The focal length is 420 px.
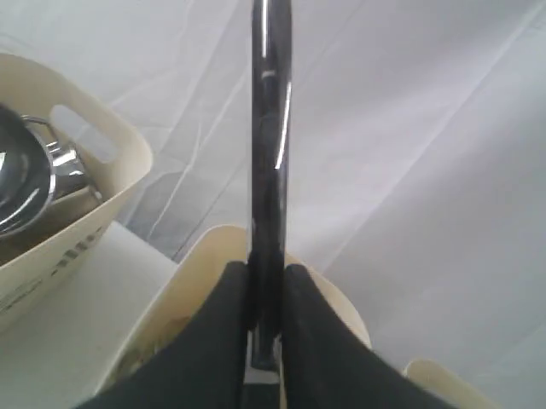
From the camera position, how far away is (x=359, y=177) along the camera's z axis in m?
0.491

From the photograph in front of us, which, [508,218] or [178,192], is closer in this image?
[508,218]

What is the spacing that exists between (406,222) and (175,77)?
0.323 metres

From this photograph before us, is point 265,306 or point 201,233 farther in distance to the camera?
point 201,233

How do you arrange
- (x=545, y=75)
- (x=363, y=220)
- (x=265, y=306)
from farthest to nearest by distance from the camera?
(x=363, y=220), (x=545, y=75), (x=265, y=306)

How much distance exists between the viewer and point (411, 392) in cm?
6.0

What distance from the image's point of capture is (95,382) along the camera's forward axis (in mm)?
376

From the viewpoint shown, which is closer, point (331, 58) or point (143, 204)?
point (331, 58)

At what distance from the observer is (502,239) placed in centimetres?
46.9

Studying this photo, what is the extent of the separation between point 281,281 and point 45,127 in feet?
1.291

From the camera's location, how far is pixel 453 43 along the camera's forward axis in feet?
1.370

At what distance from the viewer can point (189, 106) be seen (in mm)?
513

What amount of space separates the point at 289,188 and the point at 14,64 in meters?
0.312

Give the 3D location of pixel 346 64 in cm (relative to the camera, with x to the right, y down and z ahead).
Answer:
(7.9, -13.2, 44.8)

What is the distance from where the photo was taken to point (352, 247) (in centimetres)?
52.5

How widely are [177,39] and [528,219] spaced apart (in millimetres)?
436

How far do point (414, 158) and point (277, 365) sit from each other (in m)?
0.402

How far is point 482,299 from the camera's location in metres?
0.500

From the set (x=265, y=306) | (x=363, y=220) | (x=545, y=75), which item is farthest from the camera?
(x=363, y=220)

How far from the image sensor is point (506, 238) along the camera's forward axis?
468 mm

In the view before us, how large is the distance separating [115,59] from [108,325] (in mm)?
310

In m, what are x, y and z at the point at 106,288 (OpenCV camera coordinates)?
(-0.179, 0.108, 0.457)

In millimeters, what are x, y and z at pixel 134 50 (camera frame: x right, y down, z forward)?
(-164, -164, 505)
